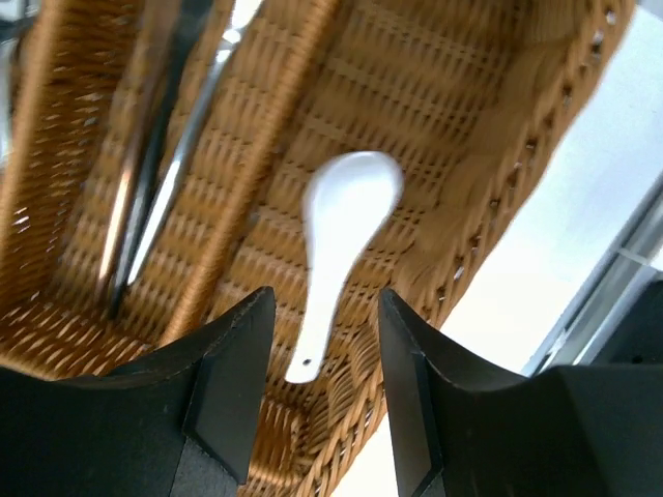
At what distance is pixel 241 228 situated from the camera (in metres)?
0.219

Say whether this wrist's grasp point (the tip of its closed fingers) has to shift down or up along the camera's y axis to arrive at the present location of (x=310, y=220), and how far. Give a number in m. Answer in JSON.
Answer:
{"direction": "up", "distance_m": 0.032}

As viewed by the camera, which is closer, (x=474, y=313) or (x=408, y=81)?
(x=408, y=81)

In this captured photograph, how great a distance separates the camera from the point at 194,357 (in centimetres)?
8.3

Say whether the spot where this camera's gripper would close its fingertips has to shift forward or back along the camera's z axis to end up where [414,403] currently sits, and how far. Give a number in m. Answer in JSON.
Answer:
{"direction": "back", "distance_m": 0.075}

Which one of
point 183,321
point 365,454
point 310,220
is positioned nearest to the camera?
point 183,321

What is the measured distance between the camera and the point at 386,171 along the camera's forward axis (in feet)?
0.636

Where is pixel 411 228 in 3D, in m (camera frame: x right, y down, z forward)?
(0.038, -0.009, 0.219)

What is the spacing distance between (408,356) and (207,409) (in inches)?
1.63

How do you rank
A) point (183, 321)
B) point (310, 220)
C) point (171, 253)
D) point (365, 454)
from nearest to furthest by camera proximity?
1. point (183, 321)
2. point (310, 220)
3. point (171, 253)
4. point (365, 454)

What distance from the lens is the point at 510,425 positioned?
4.1cm

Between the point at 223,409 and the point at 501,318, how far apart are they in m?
0.197

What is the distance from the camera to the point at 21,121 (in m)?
0.157

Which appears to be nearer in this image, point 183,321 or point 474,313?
point 183,321

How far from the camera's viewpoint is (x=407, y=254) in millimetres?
216

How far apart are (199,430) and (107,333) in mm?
189

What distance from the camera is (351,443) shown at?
19.8 cm

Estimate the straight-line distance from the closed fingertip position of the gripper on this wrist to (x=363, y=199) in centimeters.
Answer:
6.6

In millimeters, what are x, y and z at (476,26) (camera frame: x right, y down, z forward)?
(64, -103, 189)

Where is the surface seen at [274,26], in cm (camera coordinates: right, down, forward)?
(-3.2, -10.4, 19.1)

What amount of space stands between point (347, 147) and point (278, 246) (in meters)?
0.065

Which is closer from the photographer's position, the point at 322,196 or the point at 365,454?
the point at 322,196

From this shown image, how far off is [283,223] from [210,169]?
0.047 meters

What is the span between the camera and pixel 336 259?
212mm

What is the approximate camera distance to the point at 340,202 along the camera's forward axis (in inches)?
7.79

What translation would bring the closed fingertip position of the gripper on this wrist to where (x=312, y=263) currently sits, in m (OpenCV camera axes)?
(-0.009, -0.010, 0.067)

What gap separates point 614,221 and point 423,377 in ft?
0.693
